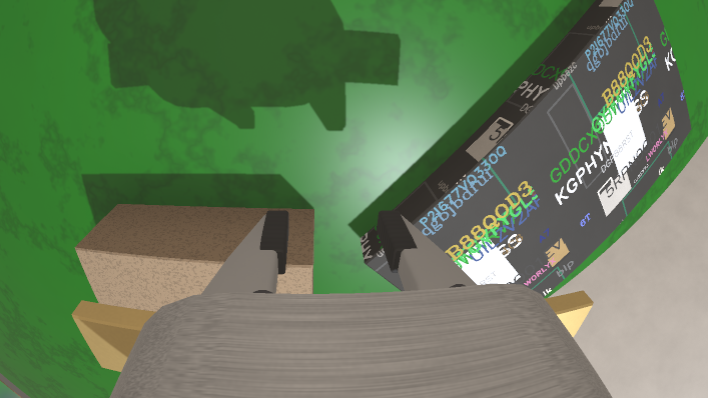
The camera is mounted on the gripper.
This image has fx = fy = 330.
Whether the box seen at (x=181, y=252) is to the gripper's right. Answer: no
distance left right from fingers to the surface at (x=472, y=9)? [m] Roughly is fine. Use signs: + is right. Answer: +0.07
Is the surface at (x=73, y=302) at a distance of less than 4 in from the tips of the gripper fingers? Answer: no
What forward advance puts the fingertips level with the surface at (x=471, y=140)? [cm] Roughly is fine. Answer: 5
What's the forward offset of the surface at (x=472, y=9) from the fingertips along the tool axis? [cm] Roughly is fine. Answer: 5
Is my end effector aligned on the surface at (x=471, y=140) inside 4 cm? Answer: no
